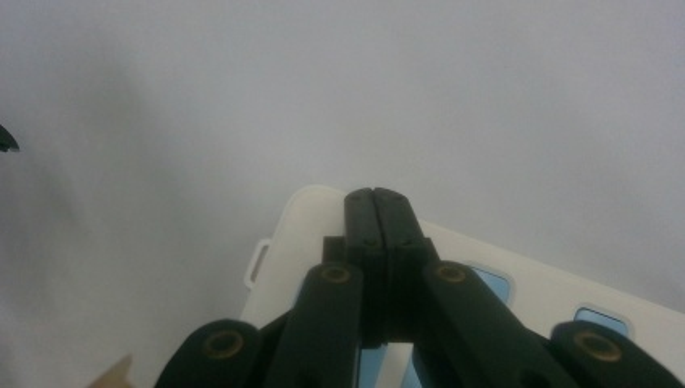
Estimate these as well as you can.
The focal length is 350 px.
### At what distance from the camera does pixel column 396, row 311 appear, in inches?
3.2 inches

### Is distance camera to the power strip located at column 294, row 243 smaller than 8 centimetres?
No

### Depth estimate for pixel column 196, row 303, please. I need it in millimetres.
146 millimetres

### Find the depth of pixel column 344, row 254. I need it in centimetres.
8.1 centimetres

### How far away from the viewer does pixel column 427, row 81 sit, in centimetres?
16.8 centimetres

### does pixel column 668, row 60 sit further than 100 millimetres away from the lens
Yes

